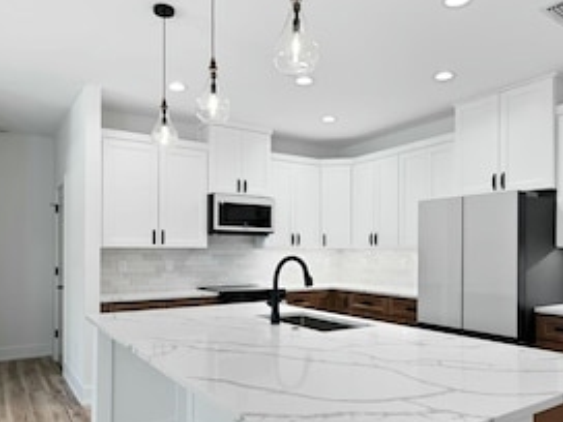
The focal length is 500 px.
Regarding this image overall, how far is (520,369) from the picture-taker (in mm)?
1580

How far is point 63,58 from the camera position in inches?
144

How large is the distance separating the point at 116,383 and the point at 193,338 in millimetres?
1162

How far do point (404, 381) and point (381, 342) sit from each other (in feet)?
2.00

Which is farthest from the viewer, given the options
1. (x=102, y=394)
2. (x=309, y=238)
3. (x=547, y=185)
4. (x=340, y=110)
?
(x=309, y=238)

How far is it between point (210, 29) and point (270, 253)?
3.10 meters

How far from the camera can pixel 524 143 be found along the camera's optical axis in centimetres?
389

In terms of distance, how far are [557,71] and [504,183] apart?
0.89 metres

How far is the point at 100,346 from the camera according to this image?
294cm

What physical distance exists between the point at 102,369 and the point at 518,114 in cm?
353

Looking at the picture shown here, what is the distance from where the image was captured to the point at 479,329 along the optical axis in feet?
12.0

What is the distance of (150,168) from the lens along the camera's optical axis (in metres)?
4.69

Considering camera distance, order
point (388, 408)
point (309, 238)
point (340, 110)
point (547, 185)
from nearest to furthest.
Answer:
1. point (388, 408)
2. point (547, 185)
3. point (340, 110)
4. point (309, 238)

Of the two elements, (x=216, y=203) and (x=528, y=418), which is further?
(x=216, y=203)

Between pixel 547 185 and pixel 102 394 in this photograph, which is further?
pixel 547 185

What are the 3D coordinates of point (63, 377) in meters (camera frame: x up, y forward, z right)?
(-1.66, 4.91, -2.15)

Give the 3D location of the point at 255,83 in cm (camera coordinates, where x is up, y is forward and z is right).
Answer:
(100, 413, -20)

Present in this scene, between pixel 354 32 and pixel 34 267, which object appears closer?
pixel 354 32

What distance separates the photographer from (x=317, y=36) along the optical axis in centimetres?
323

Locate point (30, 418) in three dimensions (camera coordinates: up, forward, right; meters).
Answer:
(-1.57, 3.70, -1.87)

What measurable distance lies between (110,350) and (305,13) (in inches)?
89.1

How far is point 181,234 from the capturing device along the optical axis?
487 cm

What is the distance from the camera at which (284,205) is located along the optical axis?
5706 millimetres
